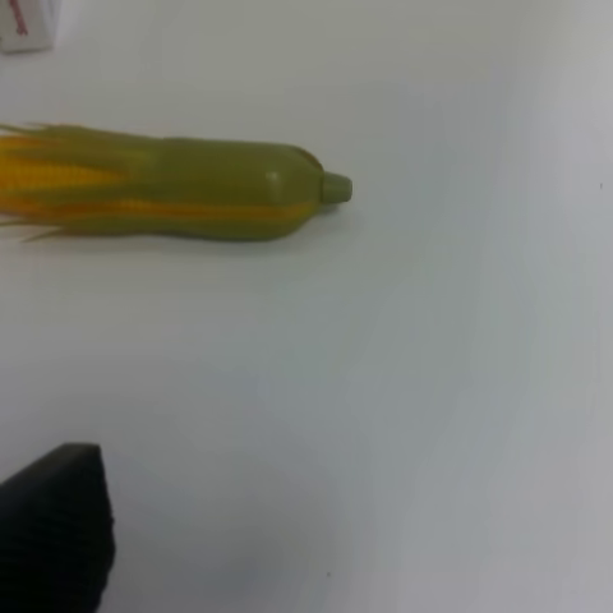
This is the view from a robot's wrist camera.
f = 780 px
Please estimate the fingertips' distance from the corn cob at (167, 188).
303 mm
